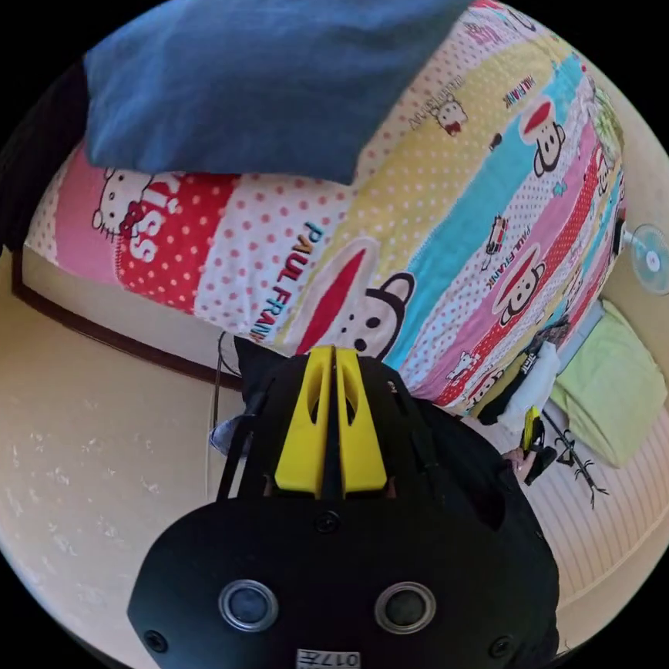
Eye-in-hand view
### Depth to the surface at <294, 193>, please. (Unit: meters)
The estimated depth of the surface at <294, 193> from the camera is 0.17 m.

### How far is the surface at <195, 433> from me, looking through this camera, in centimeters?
The distance from the camera to the surface at <195, 433> is 66 cm.

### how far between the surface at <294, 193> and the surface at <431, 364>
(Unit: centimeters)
The distance of the surface at <294, 193> from the surface at <431, 364> is about 35 cm.

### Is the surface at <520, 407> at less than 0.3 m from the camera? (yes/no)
No.

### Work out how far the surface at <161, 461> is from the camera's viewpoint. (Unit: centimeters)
The estimated depth of the surface at <161, 461> from the camera is 50 cm.

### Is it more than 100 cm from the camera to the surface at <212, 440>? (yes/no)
No.

